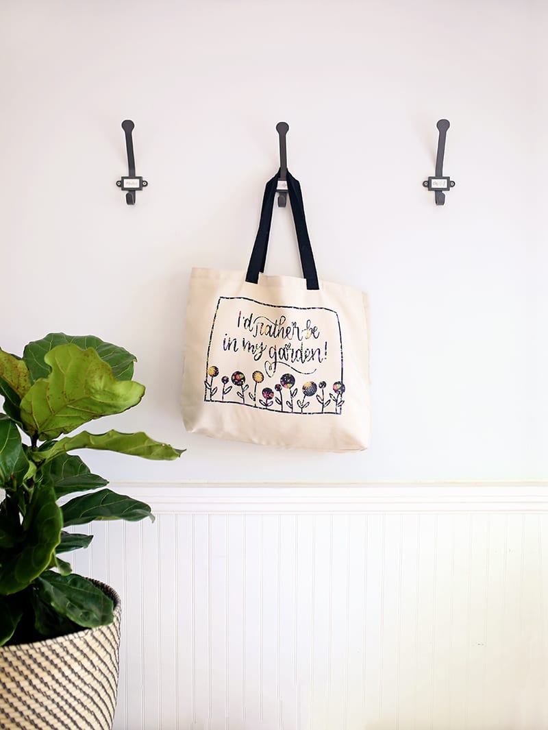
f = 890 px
From the black tote bag handle at (299,230) to the tote bag at (277,351) it is 1.0 feet.
The camera is separated from the black tote bag handle at (299,230) by 6.6 feet.
Weighing the large green leaf at (114,444) against the tote bag at (277,351) for camera distance, the nearer is the large green leaf.
Seen from the camera, the metal coat hook at (439,177) lies at a depth of 6.7 feet.
In this image, the depth of the spot at pixel (159,196) is roughly 6.8 feet.
From the viewpoint of this photo, the spot at pixel (155,617) is 6.8 feet away.
In this image, the depth of the spot at pixel (204,74) is roughly 6.8 feet.
From the lens, the spot at pixel (309,153) is about 6.8 feet away.
